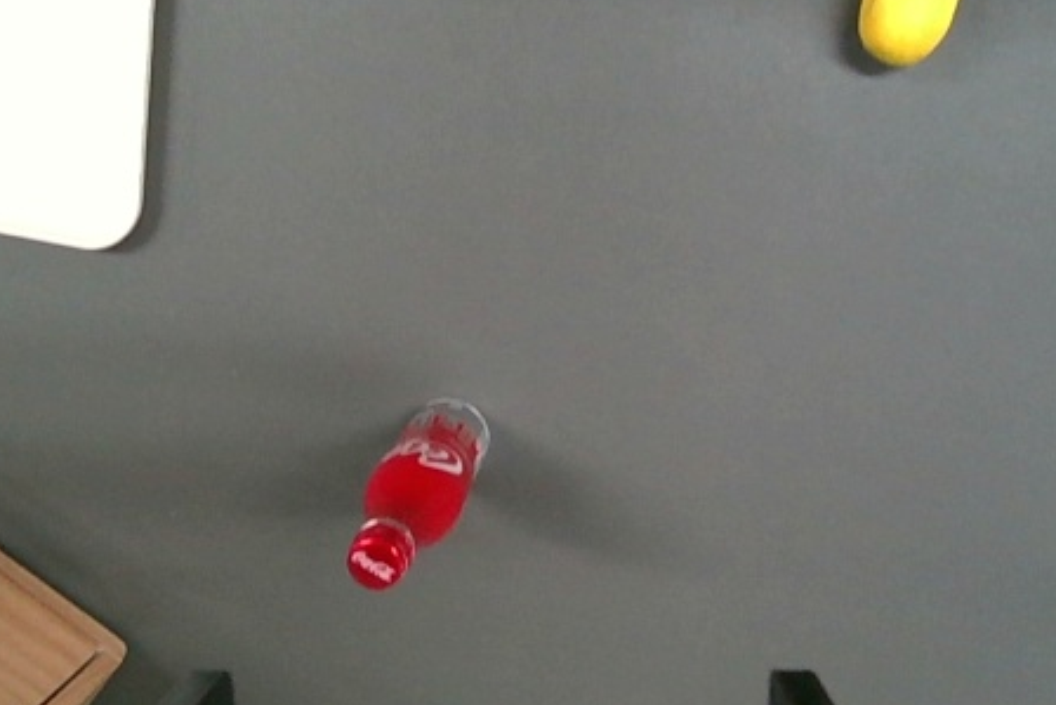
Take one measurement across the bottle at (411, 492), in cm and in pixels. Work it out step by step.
True size: about 5.0 cm
Edge pixels: (373, 473), (457, 515)
Size in pixels = sqrt((457 - 373)^2 + (515 - 473)^2) = 94 px
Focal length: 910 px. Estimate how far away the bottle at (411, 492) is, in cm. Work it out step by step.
Distance from the camera = focal length * true size / size in pixels = 910 * 5.0 / 94 = 48.4 cm
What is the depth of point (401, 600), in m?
0.634
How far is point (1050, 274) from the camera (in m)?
0.554
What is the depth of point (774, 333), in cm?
57.2
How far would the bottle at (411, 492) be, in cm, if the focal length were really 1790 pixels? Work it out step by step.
Distance from the camera = focal length * true size / size in pixels = 1790 * 5.0 / 94 = 95.2 cm
